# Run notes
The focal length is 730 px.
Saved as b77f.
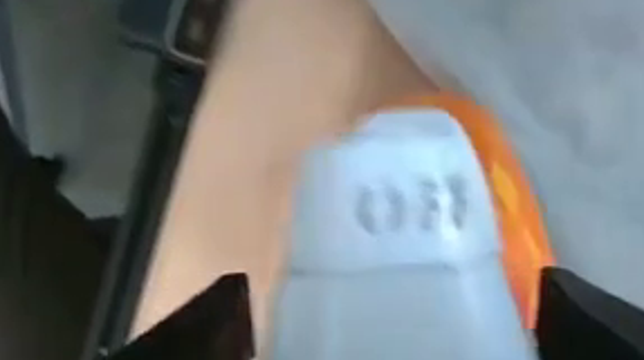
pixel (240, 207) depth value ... 35 centimeters
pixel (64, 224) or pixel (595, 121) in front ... pixel (595, 121)
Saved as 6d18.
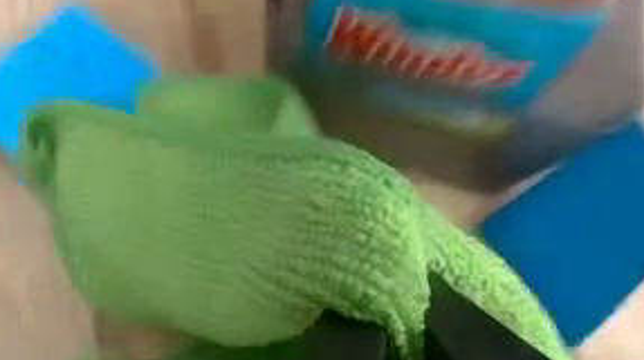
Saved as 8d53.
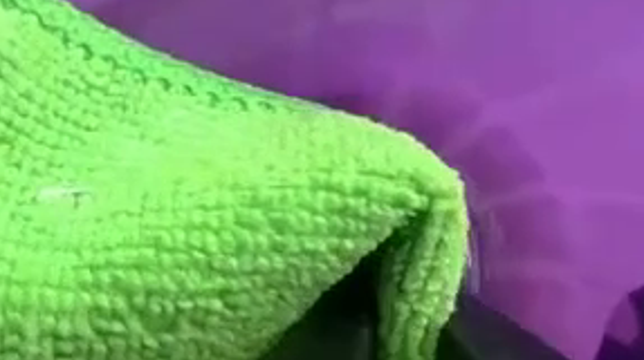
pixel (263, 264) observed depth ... 9 centimeters
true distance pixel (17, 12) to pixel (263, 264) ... 4 centimeters
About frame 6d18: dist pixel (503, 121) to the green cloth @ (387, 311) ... 19 centimeters
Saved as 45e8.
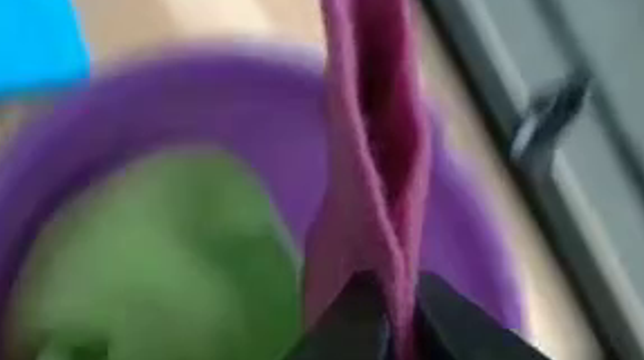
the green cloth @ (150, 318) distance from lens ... 20 centimeters
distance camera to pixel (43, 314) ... 19 centimeters
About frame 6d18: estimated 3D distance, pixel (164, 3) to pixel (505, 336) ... 28 centimeters
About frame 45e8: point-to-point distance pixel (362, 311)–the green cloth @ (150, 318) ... 12 centimeters
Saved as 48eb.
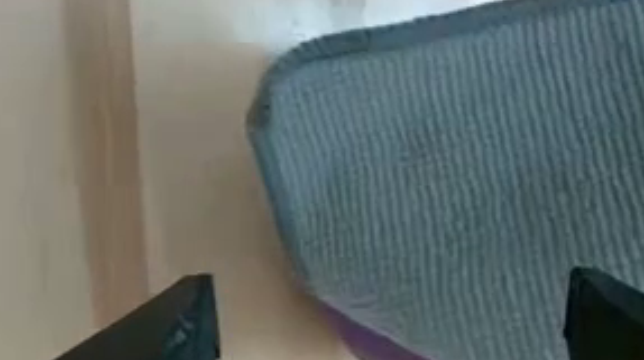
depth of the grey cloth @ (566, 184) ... 13 centimeters
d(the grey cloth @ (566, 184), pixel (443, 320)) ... 4 centimeters
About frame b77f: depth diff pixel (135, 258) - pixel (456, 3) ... 6 centimeters
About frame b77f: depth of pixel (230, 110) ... 35 centimeters
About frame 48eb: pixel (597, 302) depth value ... 9 centimeters
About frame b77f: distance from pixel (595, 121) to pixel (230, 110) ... 16 centimeters
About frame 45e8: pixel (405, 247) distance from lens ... 10 centimeters
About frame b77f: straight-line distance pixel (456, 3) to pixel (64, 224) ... 53 centimeters
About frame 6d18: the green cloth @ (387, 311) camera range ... 9 centimeters
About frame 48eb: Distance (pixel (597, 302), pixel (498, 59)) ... 6 centimeters
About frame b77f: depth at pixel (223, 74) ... 34 centimeters
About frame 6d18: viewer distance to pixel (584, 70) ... 25 centimeters
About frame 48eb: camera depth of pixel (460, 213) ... 14 centimeters
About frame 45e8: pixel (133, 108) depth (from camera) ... 21 centimeters
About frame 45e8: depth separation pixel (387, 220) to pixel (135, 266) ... 10 centimeters
